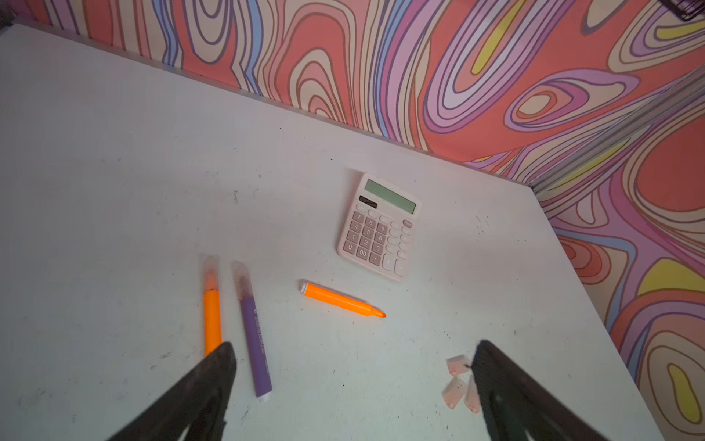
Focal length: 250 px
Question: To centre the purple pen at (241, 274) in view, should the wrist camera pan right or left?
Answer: left

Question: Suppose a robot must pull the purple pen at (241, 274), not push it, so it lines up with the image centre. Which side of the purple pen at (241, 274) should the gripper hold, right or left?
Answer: right

